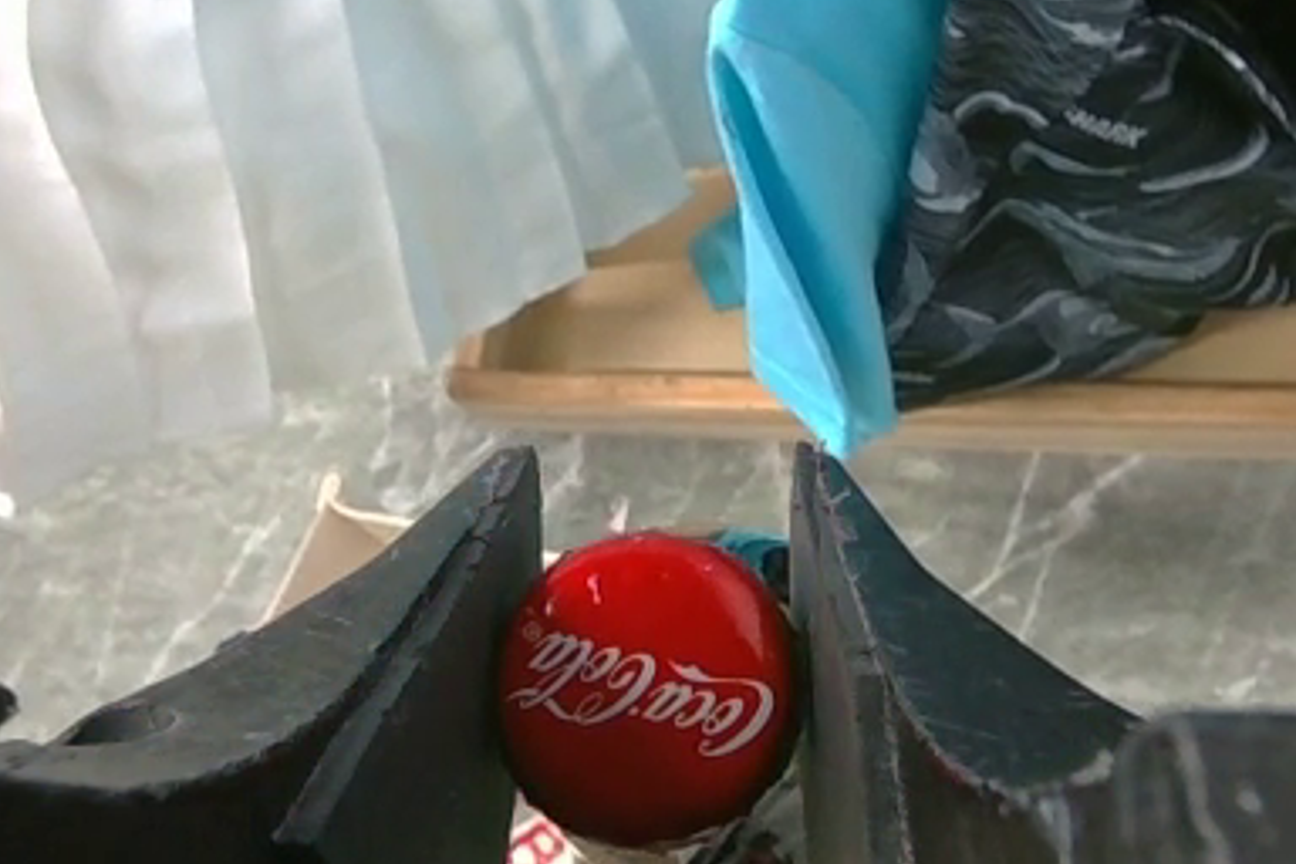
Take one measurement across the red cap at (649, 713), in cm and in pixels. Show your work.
True span: about 2.7 cm
Endpoints: (649, 534), (649, 845)
Apparent span = 845 - 534 = 311 px
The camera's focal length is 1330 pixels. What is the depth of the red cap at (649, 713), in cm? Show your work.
Depth = focal length * true span / apparent span = 1330 * 2.7 / 311 = 11.5 cm
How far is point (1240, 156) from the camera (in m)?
0.376
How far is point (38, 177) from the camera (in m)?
0.436
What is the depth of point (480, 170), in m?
0.552
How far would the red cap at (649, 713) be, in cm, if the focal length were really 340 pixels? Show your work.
Depth = focal length * true span / apparent span = 340 * 2.7 / 311 = 3.0 cm
